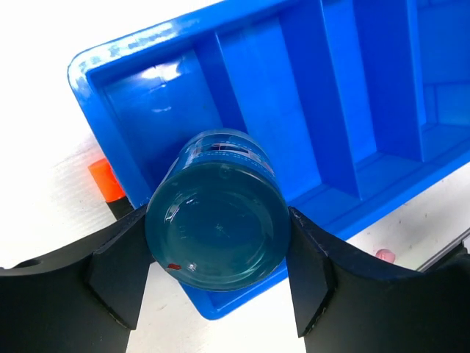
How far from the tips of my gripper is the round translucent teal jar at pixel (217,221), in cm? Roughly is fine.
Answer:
approx 3 centimeters
